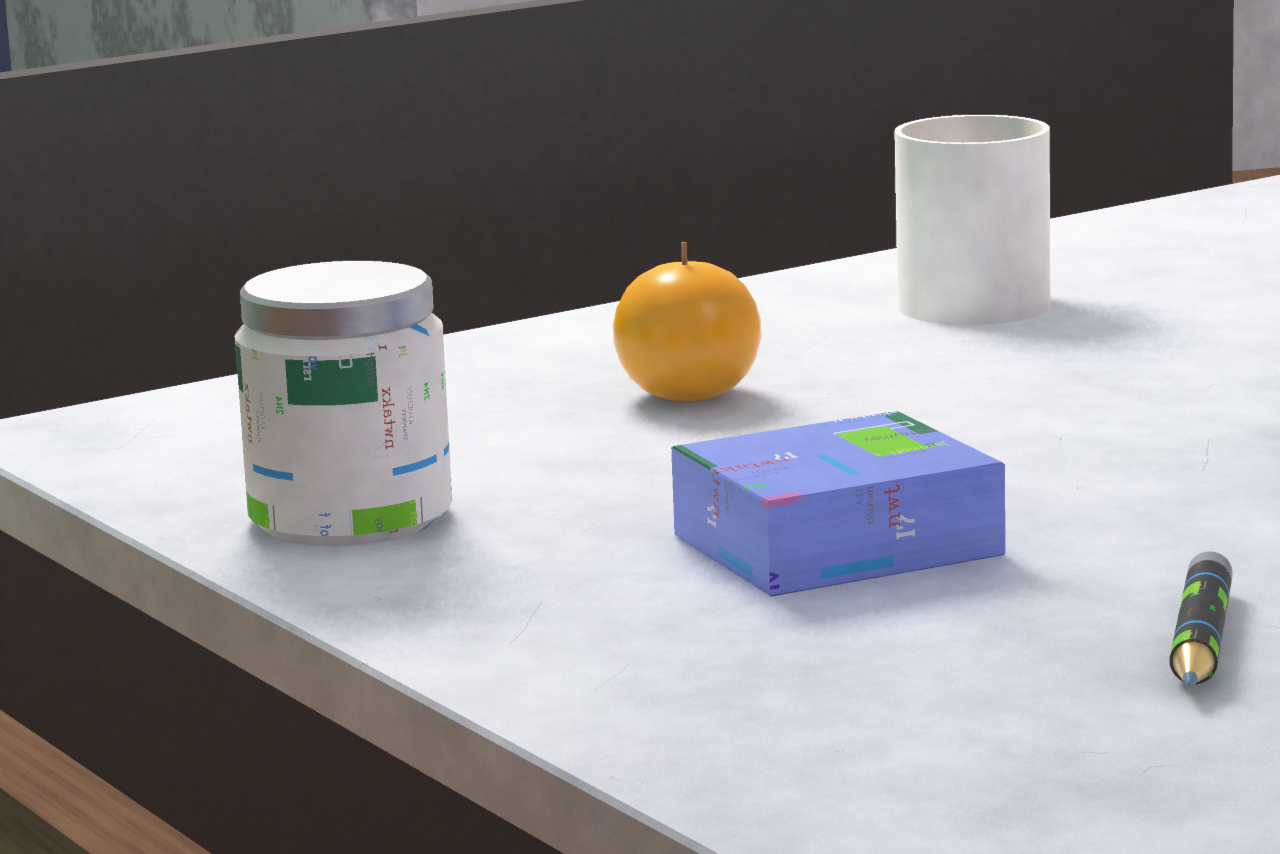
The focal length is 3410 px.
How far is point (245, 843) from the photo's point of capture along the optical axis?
193.2 cm

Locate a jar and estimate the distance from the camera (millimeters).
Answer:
(343, 403), 1334 millimeters

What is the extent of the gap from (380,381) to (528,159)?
62.2cm

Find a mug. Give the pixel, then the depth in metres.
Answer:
[973,219], 1.647 metres

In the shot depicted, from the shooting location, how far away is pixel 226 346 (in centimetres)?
186.0

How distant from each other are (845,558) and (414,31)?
0.689 metres

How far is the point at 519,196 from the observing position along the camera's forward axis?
6.378 feet

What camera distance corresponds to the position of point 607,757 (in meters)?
1.121

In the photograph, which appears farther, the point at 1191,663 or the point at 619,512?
the point at 619,512

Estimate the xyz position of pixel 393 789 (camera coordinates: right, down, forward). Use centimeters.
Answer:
(-14.3, 21.0, 198.0)

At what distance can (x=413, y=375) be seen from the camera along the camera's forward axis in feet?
4.412

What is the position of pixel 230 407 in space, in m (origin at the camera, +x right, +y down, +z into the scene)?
(-0.188, -0.009, 1.566)

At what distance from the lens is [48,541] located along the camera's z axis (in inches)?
56.98

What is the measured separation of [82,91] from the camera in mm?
1782

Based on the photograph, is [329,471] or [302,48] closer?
[329,471]

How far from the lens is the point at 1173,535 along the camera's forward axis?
1.327 metres

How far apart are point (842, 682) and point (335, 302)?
0.275m

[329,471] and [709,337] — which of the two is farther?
[709,337]

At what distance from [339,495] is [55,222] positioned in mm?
501
